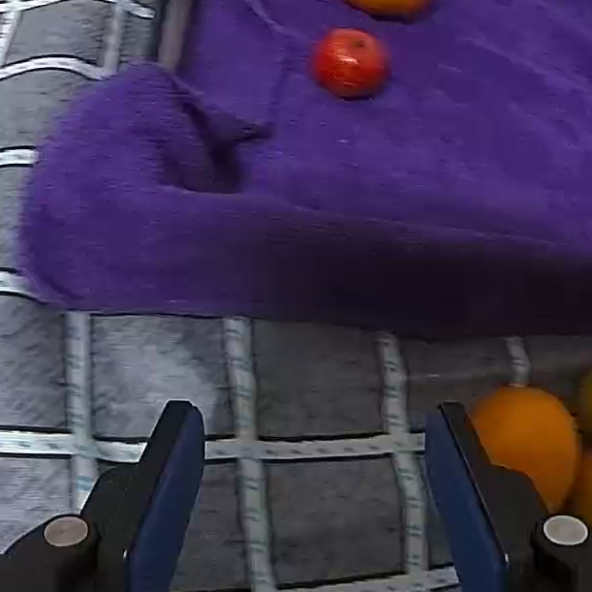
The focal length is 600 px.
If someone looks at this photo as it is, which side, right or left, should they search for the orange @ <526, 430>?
right
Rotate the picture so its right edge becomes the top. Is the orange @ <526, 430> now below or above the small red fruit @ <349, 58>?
above
